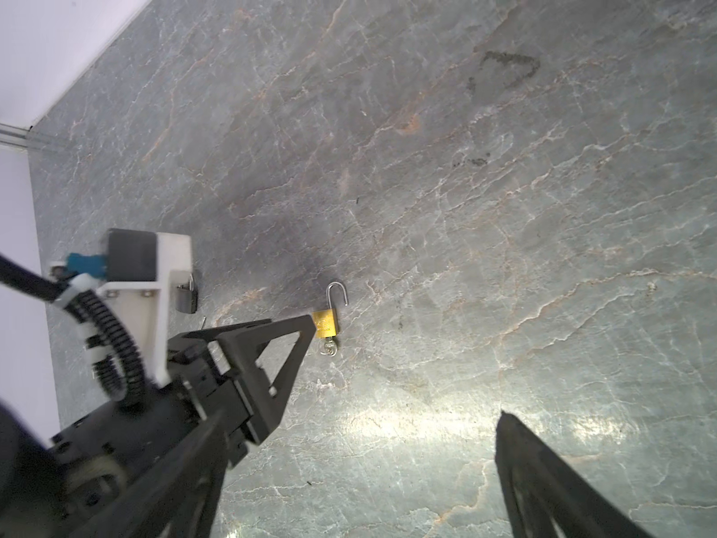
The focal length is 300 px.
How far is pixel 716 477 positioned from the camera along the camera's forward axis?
0.184 meters

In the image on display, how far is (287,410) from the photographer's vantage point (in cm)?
33.5

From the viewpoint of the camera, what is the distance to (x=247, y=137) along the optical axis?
34.4cm

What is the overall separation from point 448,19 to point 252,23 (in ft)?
0.738

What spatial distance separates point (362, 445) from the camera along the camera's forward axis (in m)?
0.294

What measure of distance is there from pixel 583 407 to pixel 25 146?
3.447ft

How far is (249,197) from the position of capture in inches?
13.62

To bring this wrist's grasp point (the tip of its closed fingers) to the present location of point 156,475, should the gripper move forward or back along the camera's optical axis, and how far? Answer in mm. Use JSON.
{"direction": "back", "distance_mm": 28}

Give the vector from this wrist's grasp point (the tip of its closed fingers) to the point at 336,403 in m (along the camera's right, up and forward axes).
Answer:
(-0.022, -0.078, 0.209)

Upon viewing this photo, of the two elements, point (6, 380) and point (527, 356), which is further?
point (6, 380)

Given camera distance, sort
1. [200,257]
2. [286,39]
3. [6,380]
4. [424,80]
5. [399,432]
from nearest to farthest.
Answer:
[424,80] < [399,432] < [286,39] < [200,257] < [6,380]

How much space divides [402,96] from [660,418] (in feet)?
0.934

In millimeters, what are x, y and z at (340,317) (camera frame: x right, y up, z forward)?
(-17, -44, 298)

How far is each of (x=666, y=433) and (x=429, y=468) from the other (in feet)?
0.539

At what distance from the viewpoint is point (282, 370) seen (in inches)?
8.93

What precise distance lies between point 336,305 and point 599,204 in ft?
0.727

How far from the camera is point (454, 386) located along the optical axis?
0.825 feet

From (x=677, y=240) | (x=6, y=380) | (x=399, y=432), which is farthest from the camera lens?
(x=6, y=380)

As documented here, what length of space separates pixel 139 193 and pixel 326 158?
0.331 m

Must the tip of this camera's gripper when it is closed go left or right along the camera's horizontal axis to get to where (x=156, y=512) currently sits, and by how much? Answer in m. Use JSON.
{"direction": "left", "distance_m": 0.042}

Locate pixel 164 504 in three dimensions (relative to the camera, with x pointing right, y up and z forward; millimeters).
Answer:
(-42, -47, 67)

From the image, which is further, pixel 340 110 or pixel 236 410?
pixel 340 110

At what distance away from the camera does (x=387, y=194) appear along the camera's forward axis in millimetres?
270

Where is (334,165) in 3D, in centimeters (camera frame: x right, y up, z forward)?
(-2.4, 9.5, 29.3)

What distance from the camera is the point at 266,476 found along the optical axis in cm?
35.4

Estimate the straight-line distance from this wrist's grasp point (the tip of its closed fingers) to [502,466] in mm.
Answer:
44

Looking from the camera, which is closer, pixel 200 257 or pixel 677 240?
pixel 677 240
